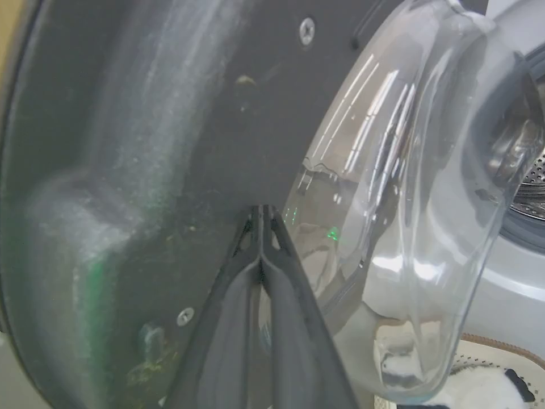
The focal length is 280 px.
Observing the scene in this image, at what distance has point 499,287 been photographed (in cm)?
48.1

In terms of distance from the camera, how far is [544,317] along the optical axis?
1.520ft

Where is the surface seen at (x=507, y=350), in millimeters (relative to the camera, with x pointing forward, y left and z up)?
(470, -406, -253)

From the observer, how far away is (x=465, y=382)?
478 millimetres

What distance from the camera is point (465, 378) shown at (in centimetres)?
48.9

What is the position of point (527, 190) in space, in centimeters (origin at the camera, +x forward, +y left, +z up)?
(42.7, -40.0, 2.2)

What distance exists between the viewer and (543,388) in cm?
44.2

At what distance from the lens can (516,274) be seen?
46.9 centimetres

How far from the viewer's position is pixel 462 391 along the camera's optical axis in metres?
0.458

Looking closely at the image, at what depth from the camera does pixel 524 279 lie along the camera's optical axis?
466 mm

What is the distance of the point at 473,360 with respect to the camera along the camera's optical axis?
49.6 cm
